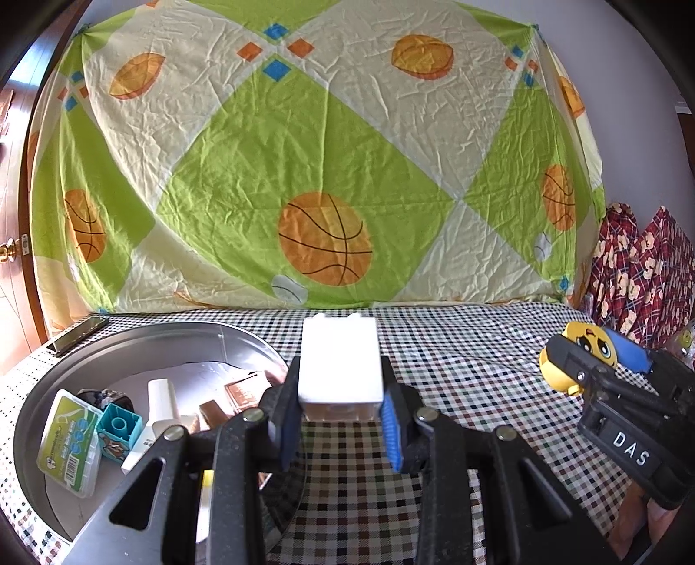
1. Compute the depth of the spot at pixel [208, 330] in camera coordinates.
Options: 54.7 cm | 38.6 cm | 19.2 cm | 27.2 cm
27.2 cm
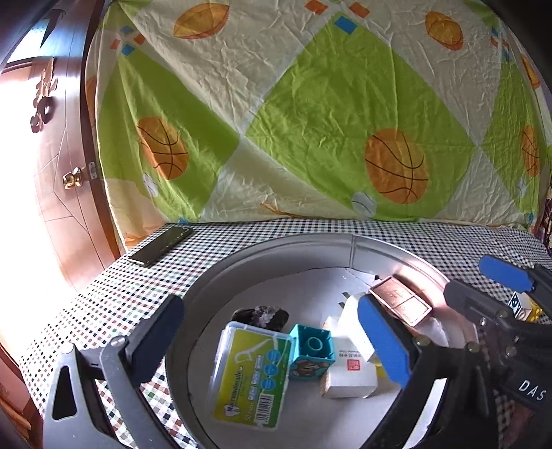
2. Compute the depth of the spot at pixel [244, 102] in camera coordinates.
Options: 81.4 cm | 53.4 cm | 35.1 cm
35.1 cm
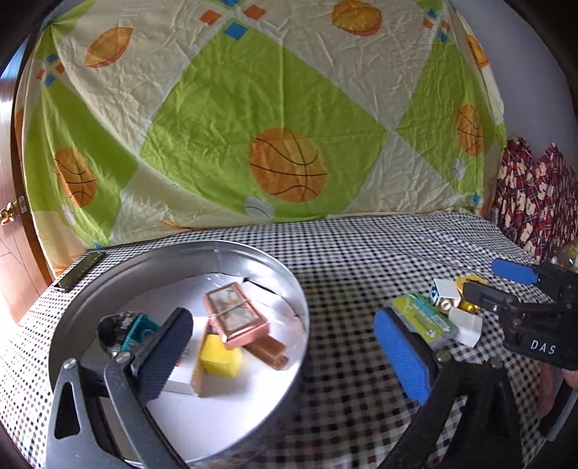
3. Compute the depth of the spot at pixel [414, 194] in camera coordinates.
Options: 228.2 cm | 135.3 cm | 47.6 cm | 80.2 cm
47.6 cm
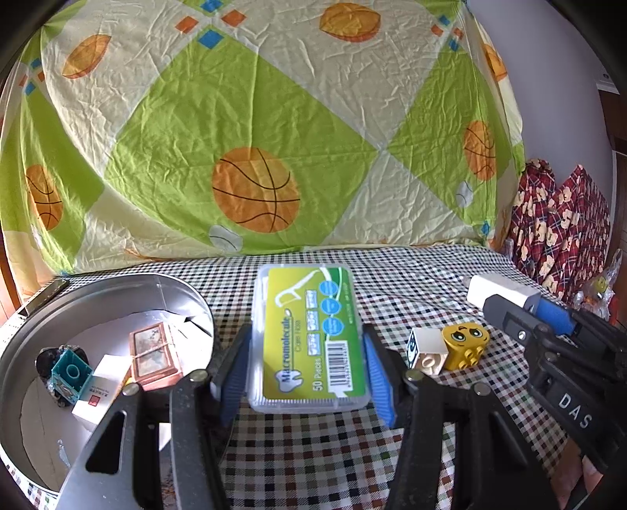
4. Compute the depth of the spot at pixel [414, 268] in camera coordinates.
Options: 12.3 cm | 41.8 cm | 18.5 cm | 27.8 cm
41.8 cm
